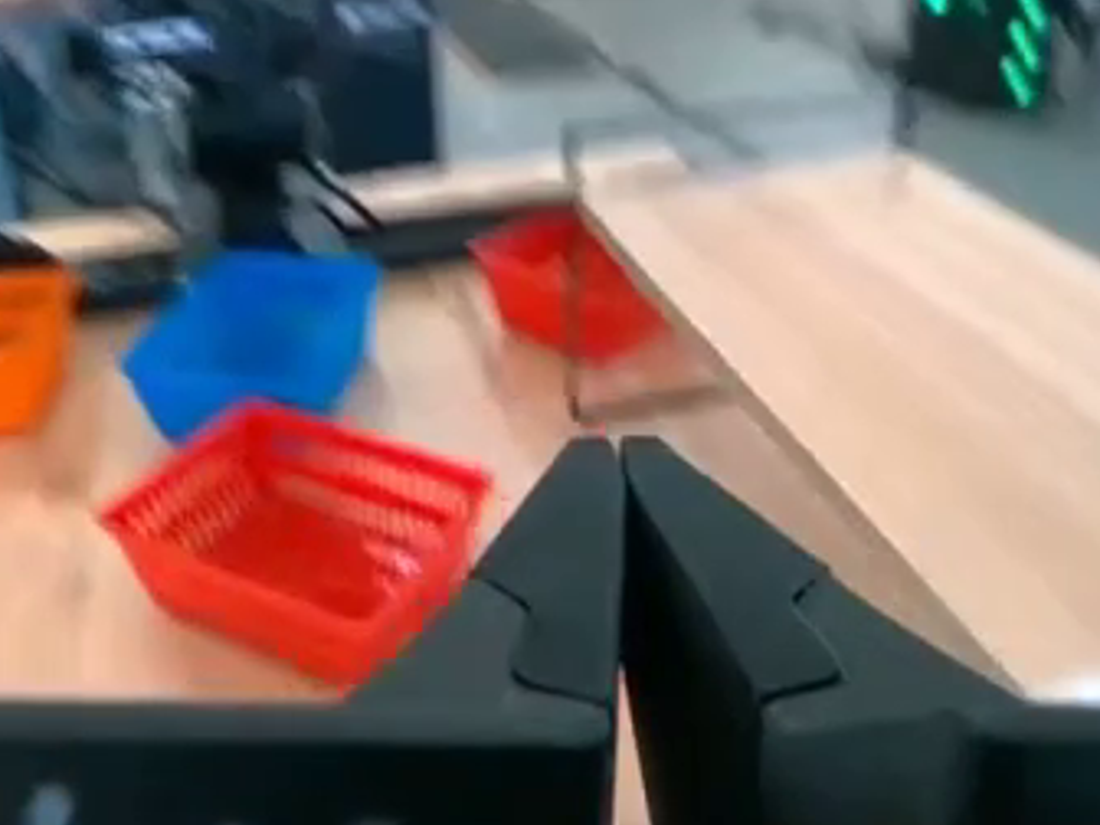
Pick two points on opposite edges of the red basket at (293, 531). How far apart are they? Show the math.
Physical span ≈ 11.6 cm
Opposite edges: (251, 642), (323, 421)
Span in pixels = √((323 − 251)² + (642 − 421)²) = 232 px
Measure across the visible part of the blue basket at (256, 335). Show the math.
Physical span ≈ 15.1 cm
Opposite edges: (122, 361), (367, 317)
Span in pixels = √((367 − 122)² + (361 − 317)²) = 249 px
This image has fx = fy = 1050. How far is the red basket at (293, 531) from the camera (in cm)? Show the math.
Depth = focal length × physical span ÷ span in pixels = 1050 × 11.6 ÷ 232 = 52.5 cm
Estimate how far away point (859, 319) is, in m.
0.46
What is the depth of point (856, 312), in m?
0.46
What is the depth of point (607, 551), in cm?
8.0
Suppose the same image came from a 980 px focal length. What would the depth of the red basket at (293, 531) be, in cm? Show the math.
Depth = focal length × physical span ÷ span in pixels = 980 × 11.6 ÷ 232 = 49.0 cm
